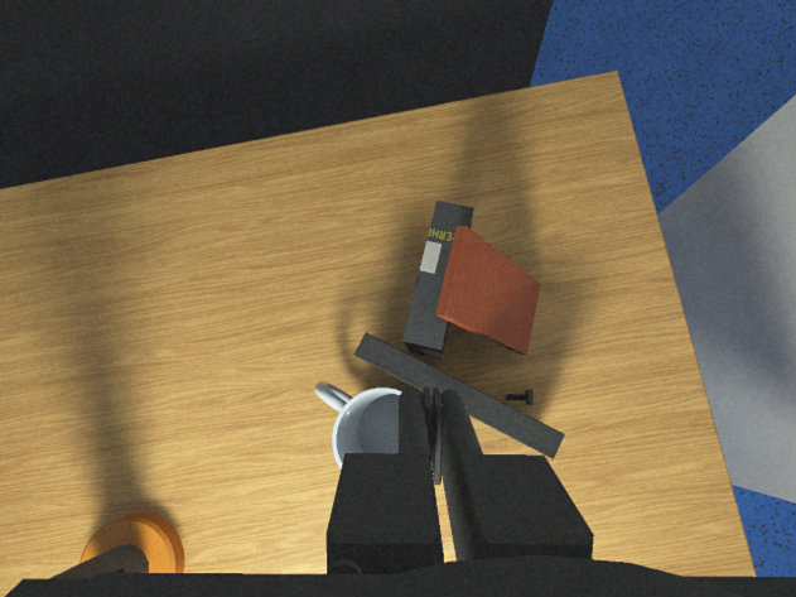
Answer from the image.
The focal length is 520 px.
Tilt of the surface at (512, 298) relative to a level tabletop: 57 deg
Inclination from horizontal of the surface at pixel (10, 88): 90 deg
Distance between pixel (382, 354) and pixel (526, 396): 6 inches
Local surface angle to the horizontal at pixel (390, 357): 0 deg
